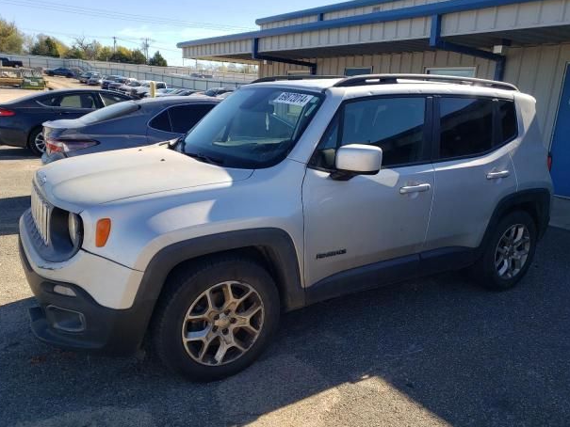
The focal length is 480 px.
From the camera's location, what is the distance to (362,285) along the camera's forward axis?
340 cm

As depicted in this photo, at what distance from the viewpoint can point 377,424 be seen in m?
2.63

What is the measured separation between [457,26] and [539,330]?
223 inches

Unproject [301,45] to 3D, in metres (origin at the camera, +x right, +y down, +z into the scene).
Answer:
(0.39, -3.90, 11.08)

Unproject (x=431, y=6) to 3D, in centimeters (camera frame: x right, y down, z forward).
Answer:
(246, -348, 799)

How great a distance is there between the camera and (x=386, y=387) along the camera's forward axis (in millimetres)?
2955

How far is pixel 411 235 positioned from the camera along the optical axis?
3590mm

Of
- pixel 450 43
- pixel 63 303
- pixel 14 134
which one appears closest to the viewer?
pixel 63 303

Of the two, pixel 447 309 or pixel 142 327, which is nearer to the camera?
pixel 142 327

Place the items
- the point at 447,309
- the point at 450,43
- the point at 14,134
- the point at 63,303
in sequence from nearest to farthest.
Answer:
the point at 63,303 → the point at 447,309 → the point at 450,43 → the point at 14,134

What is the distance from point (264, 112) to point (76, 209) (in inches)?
62.3

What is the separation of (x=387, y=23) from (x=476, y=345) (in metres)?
7.10

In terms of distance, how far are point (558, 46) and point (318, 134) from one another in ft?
23.3

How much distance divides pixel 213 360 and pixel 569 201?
770 cm

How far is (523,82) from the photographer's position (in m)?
8.71

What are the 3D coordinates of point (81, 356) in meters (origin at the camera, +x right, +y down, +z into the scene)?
(-1.33, 0.94, 3.11)

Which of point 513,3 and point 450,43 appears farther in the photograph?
point 450,43

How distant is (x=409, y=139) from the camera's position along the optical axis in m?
3.56

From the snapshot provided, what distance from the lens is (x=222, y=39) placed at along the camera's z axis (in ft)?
47.9

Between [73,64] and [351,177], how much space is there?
8830cm

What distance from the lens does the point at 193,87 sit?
5191cm

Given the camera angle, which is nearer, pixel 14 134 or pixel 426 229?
pixel 426 229

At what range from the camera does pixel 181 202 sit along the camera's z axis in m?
2.64
